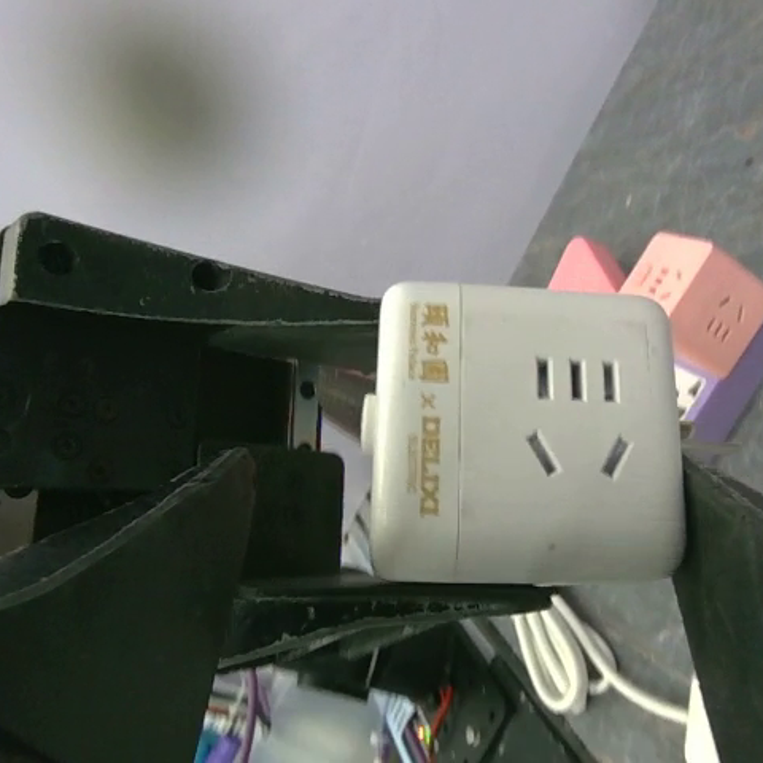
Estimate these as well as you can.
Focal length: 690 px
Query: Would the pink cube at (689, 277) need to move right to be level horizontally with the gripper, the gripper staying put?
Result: Nope
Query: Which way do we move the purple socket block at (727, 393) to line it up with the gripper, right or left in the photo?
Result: Left
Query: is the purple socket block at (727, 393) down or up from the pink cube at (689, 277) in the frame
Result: Down
